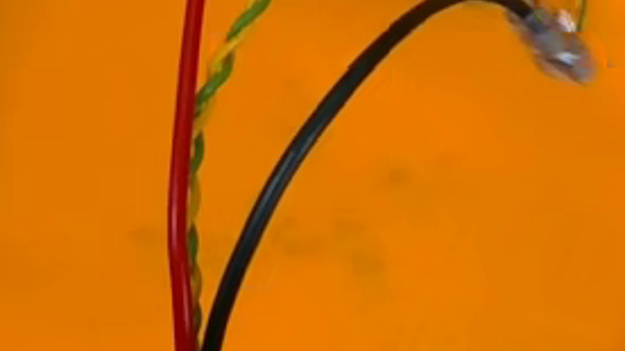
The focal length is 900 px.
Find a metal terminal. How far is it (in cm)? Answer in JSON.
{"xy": [558, 46], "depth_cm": 23.9}
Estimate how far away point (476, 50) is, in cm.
24.7
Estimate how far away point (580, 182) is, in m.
0.26
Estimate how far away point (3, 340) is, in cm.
28.4
